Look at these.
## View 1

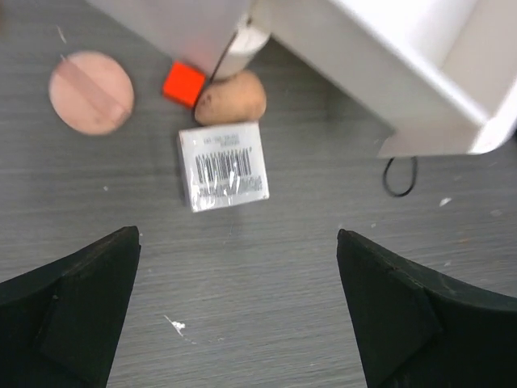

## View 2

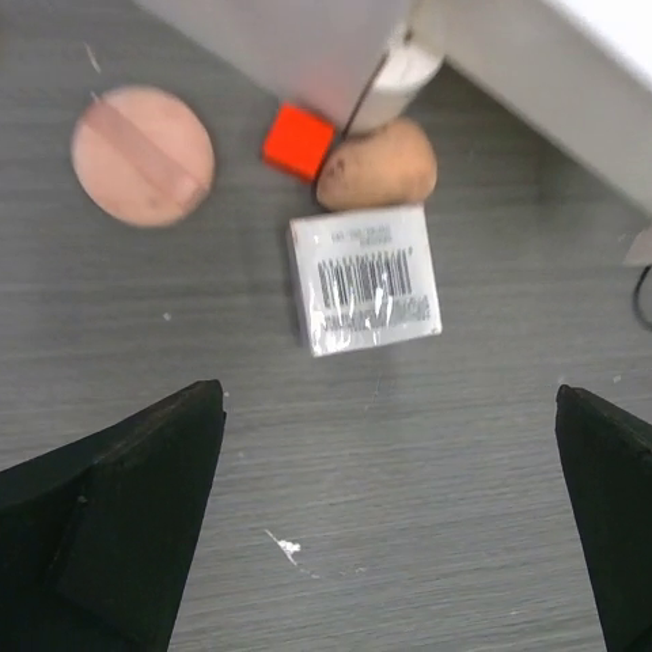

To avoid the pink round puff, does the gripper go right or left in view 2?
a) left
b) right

b) right

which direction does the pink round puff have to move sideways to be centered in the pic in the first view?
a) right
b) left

a) right

